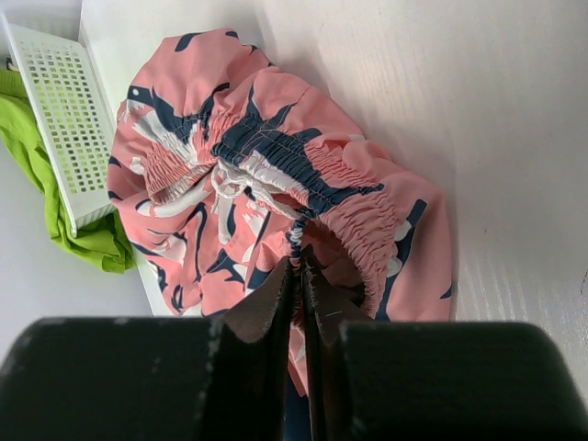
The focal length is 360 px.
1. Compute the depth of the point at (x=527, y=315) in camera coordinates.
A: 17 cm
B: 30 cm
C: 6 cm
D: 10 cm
A
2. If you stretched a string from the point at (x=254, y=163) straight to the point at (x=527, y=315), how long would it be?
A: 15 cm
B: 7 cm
A
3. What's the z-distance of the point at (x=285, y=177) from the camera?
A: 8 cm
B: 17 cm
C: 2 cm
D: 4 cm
B
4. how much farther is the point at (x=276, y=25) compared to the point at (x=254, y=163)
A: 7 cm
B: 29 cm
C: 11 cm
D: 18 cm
A
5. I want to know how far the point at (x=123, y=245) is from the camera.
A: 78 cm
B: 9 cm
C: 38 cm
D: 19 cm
A
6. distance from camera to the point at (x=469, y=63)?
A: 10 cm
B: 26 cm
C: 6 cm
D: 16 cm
D
